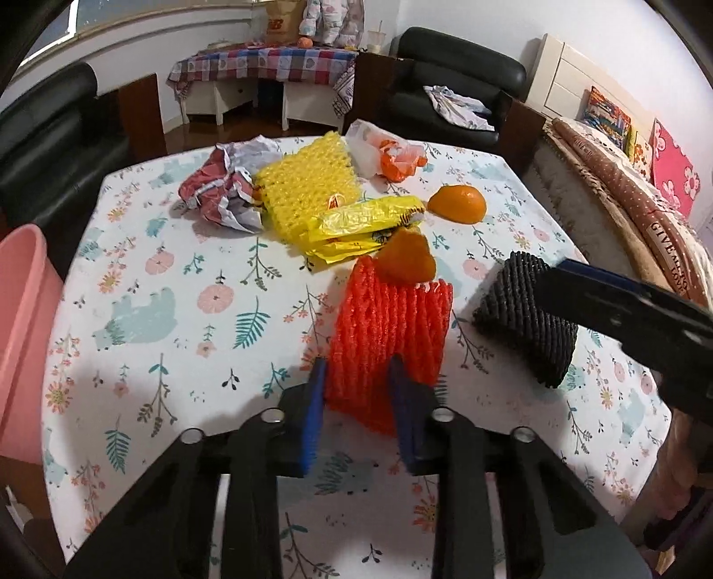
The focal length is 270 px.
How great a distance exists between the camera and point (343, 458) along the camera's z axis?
109mm

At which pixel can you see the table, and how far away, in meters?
[147,321], 0.129 meters

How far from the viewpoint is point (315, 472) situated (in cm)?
10.3

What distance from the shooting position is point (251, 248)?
0.174 meters

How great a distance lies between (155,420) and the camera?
99 mm

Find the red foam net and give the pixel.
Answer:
(392, 329)

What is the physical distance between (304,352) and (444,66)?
1.795 meters

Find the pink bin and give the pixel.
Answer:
[24,329]

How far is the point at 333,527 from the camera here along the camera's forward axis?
3.45 inches

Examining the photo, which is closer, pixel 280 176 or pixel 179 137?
pixel 280 176

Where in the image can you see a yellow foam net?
(308,177)

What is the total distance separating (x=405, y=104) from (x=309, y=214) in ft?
3.926

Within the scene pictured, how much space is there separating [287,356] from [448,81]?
1719 mm

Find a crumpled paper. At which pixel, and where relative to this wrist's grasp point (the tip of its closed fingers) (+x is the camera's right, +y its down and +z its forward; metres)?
[222,187], offset (-0.090, -0.106, 0.028)

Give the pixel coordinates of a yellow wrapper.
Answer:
(366,227)

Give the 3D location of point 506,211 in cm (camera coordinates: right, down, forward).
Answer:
(16.4, -9.1, 26.2)

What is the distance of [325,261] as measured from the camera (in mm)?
165

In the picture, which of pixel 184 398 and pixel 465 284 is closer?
pixel 184 398

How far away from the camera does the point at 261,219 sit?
173 millimetres

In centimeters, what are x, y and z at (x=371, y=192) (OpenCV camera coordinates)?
(1.2, -8.9, 23.1)

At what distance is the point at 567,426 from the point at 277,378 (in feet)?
0.603

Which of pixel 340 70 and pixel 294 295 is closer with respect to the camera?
pixel 294 295

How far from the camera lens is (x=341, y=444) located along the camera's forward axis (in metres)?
0.113
